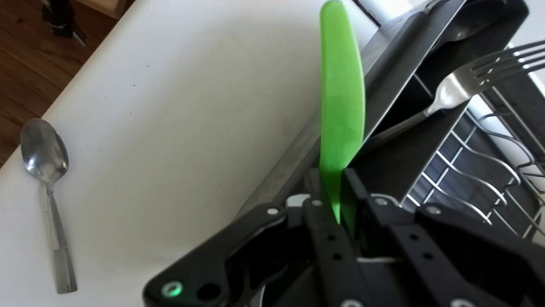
Input: what is distance of the white counter at pixel (192,106) to the camera
(A) 0.317 m
(B) 0.159 m
Output: A
Input: How far back from the lens is the dark cutlery holder at pixel (396,159)?
(A) 0.156 m
(B) 0.241 m
(C) 0.372 m
Output: B
Input: Looking at this photo, what's the depth of the loose spoon at pixel (44,154)?
(A) 0.263 m
(B) 0.184 m
Output: A
Input: Next: the fork at pixel (454,92) or the green knife at pixel (341,85), which is closer to the camera?
(A) the green knife
(B) the fork
Output: A
Input: What's the depth to the rounded utensil at pixel (473,25)?
(A) 0.522 m
(B) 0.261 m
Output: B
Input: Distance of the white counter at pixel (192,106) relative to the loose spoon at pixel (44,154)?
(A) 0.132 m
(B) 0.060 m
Output: A
Input: How far does the camera sit from point (4,120)?
(A) 0.597 m
(B) 1.063 m
Output: B
